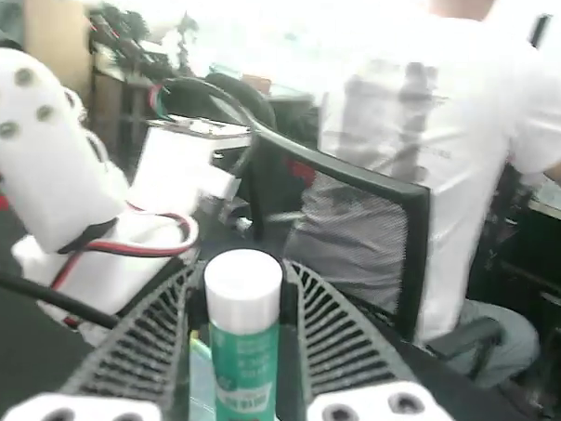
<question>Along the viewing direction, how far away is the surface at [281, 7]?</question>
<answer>~201.2 centimeters</answer>
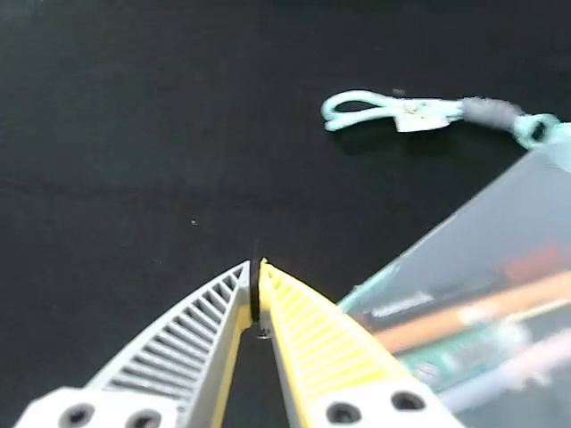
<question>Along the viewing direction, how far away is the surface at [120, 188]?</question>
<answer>~26.4 centimeters</answer>
